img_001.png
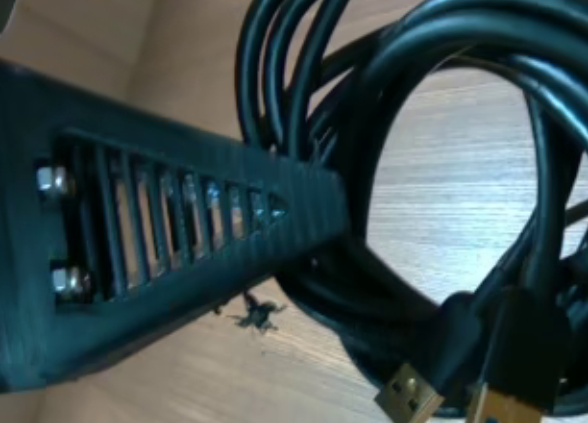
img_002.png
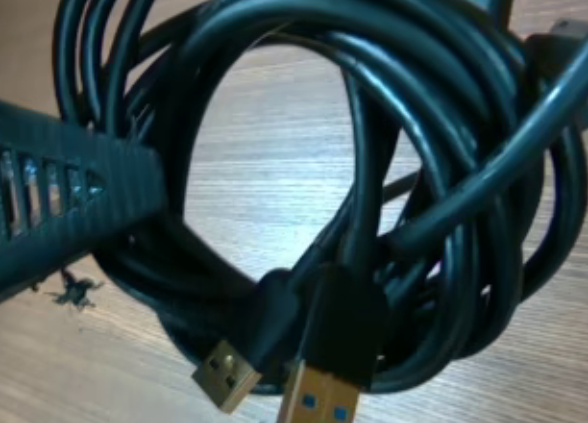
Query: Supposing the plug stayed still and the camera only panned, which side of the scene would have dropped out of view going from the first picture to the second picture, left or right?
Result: left
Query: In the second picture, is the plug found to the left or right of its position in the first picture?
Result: left
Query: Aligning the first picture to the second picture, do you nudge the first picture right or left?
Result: left
